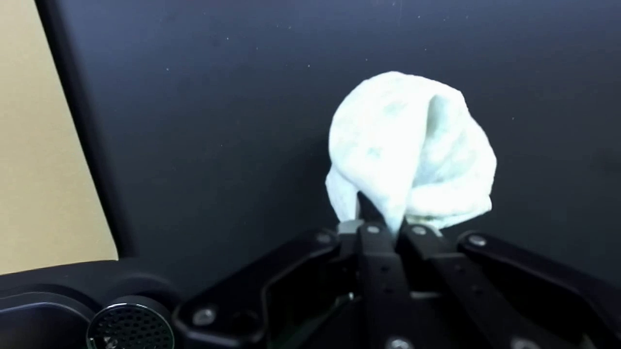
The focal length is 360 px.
camera to the spot at (168,93) distance pls
=> 13.8 inches
From this vantage point, how far off is the spot at (459,85)?
=> 14.7 inches
how far apart the spot at (36,324) and the spot at (262,104)
=> 12.8 inches
